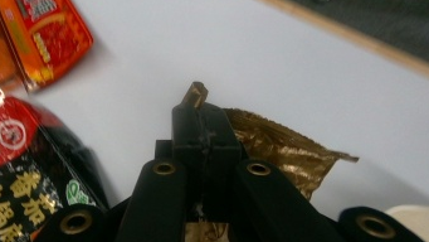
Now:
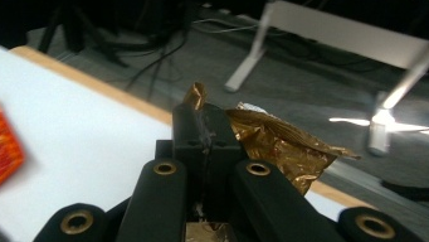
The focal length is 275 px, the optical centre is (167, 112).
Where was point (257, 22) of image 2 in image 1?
out of view
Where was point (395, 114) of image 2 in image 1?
out of view
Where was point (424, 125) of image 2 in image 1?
out of view
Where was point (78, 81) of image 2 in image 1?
out of view
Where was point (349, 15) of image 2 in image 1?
out of view
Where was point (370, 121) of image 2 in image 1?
out of view
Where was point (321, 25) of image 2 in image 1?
out of view
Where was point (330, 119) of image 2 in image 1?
out of view
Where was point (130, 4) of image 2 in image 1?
out of view
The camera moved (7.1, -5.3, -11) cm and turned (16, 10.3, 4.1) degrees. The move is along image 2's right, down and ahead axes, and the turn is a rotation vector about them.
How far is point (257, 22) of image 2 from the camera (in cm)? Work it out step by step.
Same point in image 1: out of view, so can't triangulate
Depth by eye ≈ 206.4 cm
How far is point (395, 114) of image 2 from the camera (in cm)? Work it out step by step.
Same point in image 1: out of view, so can't triangulate
Depth by eye ≈ 149.3 cm
